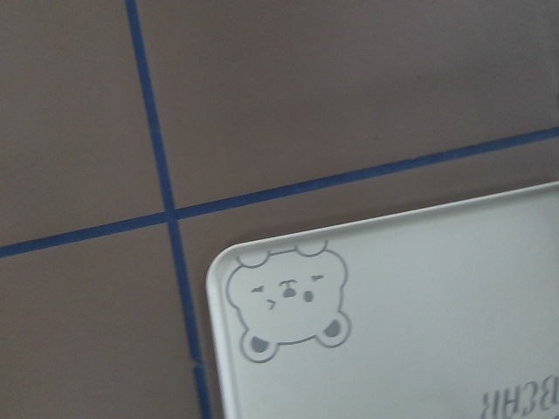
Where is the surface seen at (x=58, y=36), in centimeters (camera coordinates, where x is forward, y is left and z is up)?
(36.9, 20.2, 16.0)

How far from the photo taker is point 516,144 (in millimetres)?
416

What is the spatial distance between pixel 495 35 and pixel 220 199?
13.27 inches

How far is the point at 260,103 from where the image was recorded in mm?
388

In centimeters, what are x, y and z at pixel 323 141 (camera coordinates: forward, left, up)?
(39.2, -4.2, 6.8)

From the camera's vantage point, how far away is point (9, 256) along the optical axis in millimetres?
345

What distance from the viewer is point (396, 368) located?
0.375m

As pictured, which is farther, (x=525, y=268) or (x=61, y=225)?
(x=525, y=268)

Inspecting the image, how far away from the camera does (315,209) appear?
384 millimetres

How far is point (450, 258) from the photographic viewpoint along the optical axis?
389 millimetres

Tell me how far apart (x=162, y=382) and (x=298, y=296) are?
139 millimetres

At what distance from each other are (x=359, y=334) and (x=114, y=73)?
0.329 metres

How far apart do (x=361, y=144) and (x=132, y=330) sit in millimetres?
271

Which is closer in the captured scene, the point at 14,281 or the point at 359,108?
the point at 14,281

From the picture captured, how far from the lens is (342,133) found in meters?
0.396

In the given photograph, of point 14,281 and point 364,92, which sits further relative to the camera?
point 364,92

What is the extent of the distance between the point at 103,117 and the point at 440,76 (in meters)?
0.331

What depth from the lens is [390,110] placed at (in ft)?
1.326

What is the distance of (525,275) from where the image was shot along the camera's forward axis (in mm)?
395

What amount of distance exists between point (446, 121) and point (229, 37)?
0.758 ft

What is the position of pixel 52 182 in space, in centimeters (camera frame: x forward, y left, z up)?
(35.6, 19.9, 2.5)
